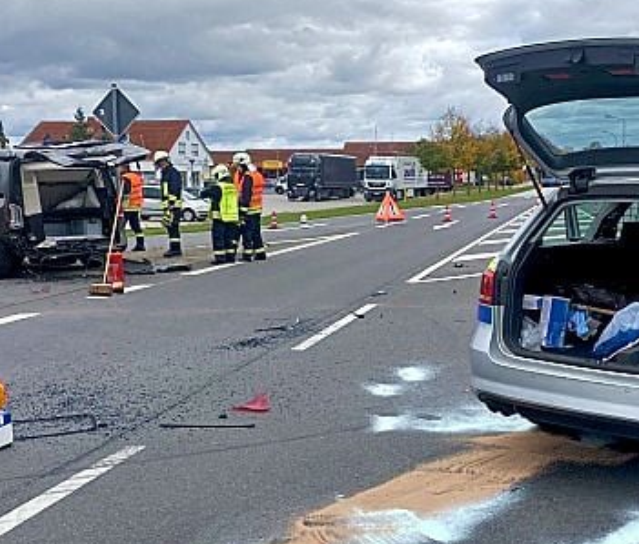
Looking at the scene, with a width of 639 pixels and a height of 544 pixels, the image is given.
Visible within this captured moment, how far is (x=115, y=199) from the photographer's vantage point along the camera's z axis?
59.1 feet

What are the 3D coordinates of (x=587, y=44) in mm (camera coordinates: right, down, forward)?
(1288, -1095, 5443)

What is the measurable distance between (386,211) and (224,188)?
16769 mm

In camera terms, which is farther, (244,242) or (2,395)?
(244,242)

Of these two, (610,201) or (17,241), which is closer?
(610,201)

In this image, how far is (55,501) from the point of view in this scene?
18.5ft

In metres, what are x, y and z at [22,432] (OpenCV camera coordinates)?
(-1.87, 1.01, 7.19)

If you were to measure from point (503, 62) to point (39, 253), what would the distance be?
12528 millimetres

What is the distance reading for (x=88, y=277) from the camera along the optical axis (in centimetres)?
1783

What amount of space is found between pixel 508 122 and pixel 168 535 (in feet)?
9.52

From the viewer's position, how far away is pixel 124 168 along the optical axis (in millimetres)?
17613

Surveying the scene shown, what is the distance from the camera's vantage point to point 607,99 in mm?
5936

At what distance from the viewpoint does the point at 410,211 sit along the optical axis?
47561 millimetres

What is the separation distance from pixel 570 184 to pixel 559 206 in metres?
0.13

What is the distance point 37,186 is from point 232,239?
13.9 ft

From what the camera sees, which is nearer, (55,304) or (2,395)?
(2,395)

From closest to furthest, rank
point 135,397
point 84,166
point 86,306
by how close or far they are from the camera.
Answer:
point 135,397, point 86,306, point 84,166

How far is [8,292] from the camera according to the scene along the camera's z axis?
15832 millimetres

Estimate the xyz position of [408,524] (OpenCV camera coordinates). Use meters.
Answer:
(0.41, 1.15, 5.13)

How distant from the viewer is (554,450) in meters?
6.36

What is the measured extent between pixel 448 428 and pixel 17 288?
1061 cm

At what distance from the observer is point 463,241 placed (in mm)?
26708

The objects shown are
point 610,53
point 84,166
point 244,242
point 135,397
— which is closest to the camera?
point 610,53
